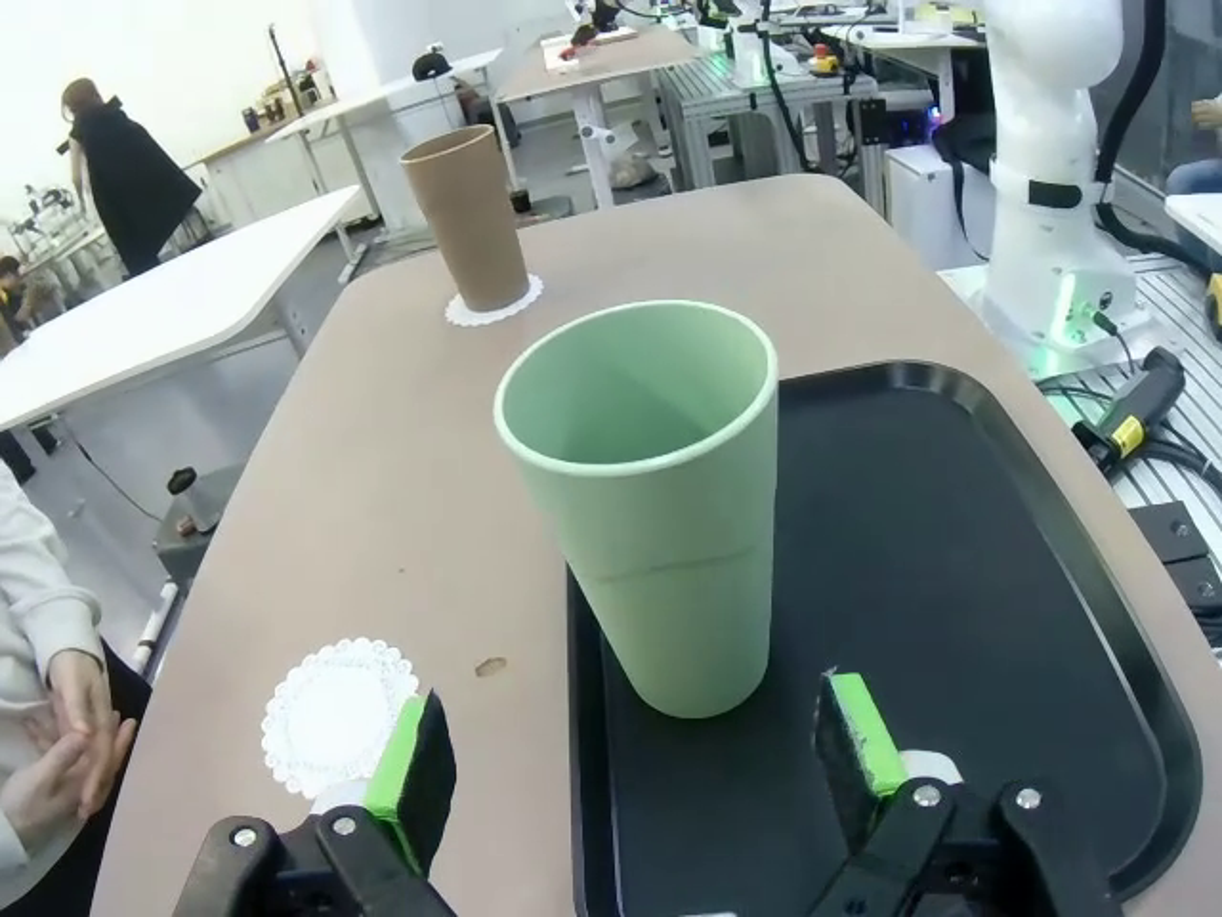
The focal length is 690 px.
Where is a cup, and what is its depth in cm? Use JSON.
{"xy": [650, 507], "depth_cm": 18.4}
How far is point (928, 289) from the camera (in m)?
0.502
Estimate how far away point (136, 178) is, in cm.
293.9
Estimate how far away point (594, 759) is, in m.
0.274
